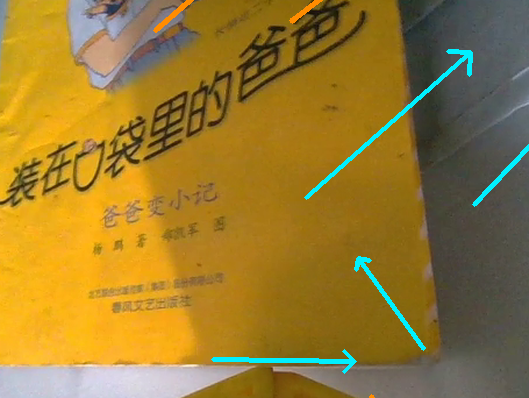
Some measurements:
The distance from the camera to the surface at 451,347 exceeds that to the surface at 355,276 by 2.2 cm.
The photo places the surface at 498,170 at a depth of 11.9 cm.
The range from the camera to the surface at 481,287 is 11.5 cm.
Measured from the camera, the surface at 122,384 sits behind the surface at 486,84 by 4.0 cm.
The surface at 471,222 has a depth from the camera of 12.0 cm.
